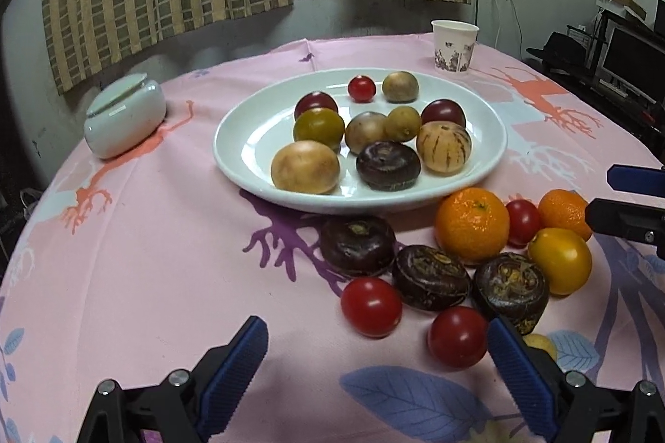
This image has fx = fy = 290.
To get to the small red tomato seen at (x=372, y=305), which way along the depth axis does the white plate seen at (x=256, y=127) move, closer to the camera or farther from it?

closer

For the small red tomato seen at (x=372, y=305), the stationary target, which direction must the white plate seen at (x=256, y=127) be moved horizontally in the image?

right

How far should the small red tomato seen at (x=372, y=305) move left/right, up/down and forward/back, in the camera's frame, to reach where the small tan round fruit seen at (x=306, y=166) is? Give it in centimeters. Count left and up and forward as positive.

(4.1, 7.4, 4.3)

